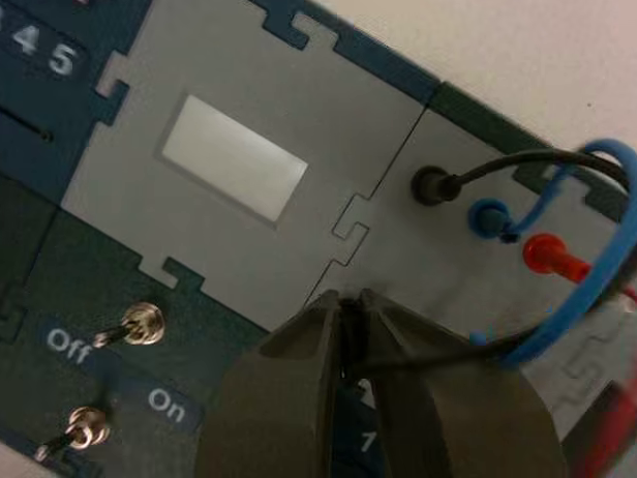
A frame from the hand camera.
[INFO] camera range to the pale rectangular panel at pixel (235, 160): 6.2 inches
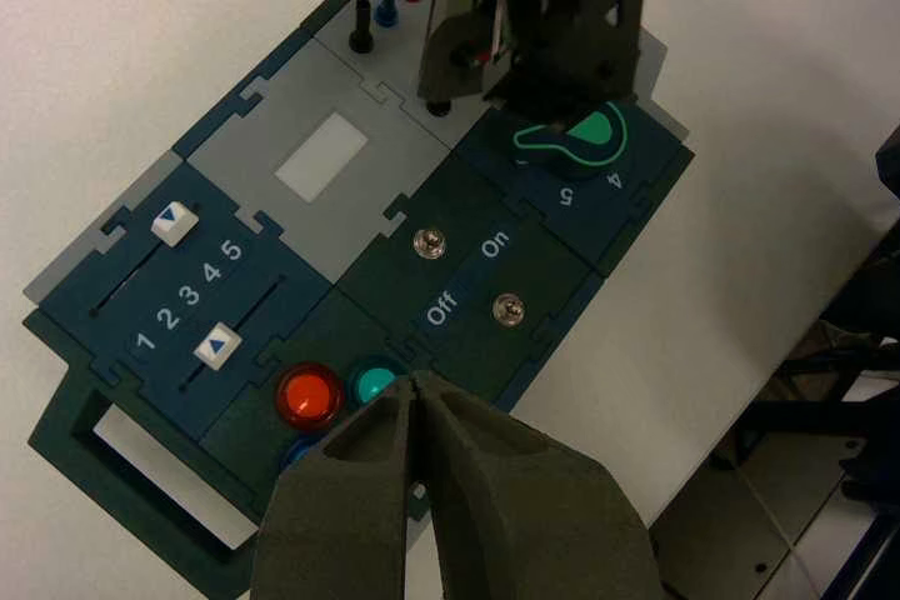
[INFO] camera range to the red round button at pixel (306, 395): 10.0 inches
